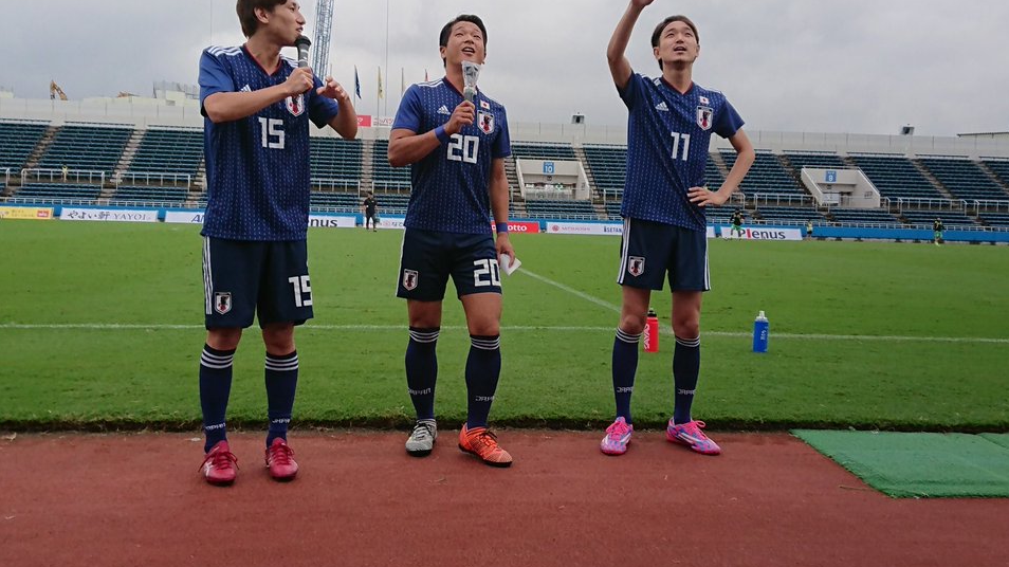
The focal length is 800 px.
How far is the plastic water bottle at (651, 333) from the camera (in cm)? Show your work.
Edges: (651, 309), (651, 352)
Real size ≈ 38.9 cm
Apparent size = 352 − 309 = 43 px
Distance from the camera = focal length × real size / apparent size = 800 × 38.9 / 43 = 723.7 cm
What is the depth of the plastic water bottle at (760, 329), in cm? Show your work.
Edges: (762, 310), (759, 353)
Real size ≈ 38.6 cm
Apparent size = √((762 − 759)² + (353 − 310)²) = 43 px
Distance from the camera = focal length × real size / apparent size = 800 × 38.6 / 43 = 718.1 cm
